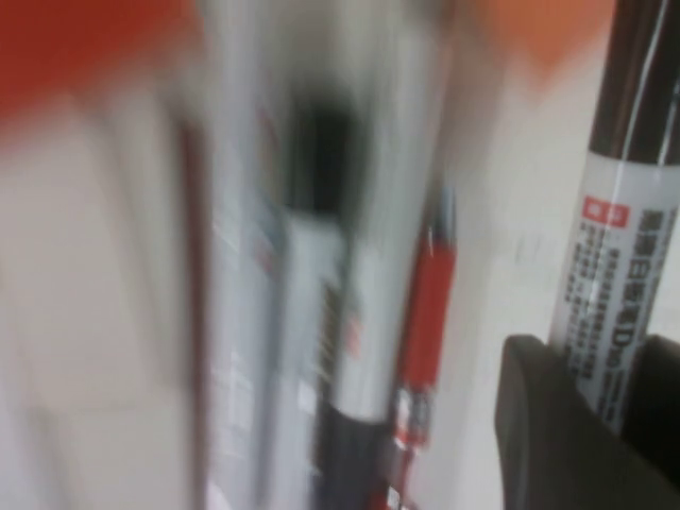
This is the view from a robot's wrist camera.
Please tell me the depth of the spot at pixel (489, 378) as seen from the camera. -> 215 millimetres
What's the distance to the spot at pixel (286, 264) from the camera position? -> 199 millimetres
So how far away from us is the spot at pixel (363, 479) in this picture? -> 203 millimetres
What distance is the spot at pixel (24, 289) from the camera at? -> 221 millimetres
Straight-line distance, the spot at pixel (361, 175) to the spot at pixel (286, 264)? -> 36 millimetres
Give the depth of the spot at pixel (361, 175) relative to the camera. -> 189 millimetres
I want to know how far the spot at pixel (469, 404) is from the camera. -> 213 millimetres
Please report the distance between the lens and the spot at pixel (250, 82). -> 193 millimetres
